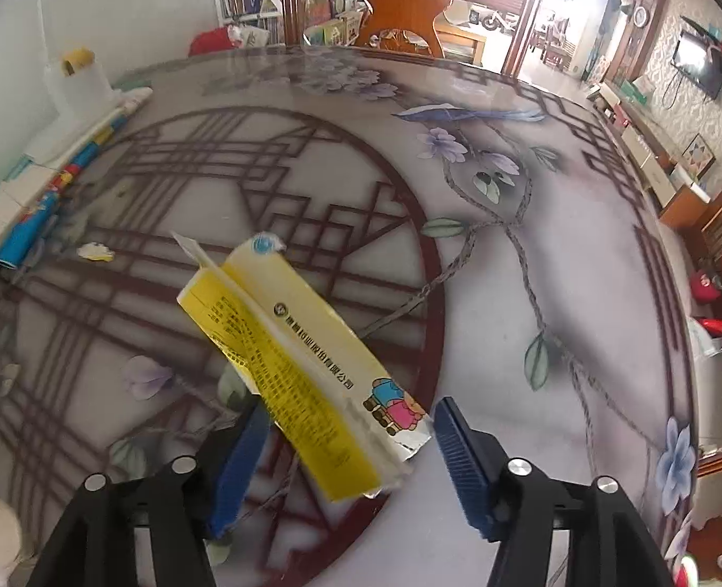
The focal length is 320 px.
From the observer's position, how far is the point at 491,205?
0.208m

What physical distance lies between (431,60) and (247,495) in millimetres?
524

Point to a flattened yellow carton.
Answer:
(298, 357)

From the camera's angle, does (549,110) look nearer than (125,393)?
No

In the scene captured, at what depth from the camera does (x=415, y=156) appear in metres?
0.232

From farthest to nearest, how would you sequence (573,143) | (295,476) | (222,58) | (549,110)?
(222,58), (549,110), (573,143), (295,476)

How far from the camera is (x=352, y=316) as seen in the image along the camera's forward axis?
0.527ft

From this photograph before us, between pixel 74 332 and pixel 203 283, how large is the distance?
0.124m

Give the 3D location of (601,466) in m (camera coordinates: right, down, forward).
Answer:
(0.132, 0.089, 0.120)

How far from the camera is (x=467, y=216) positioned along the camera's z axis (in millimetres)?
201

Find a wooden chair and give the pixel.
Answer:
(403,15)

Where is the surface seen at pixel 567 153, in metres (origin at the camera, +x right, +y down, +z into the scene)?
(0.215, -0.152, 0.267)

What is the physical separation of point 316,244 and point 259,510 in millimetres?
141

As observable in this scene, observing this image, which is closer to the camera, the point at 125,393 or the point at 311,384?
the point at 311,384

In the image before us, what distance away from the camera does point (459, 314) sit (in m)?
0.164

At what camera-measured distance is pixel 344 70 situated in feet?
1.080

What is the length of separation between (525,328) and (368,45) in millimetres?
487

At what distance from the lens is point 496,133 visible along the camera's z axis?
26.6 centimetres

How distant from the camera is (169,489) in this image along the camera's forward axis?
0.184 feet
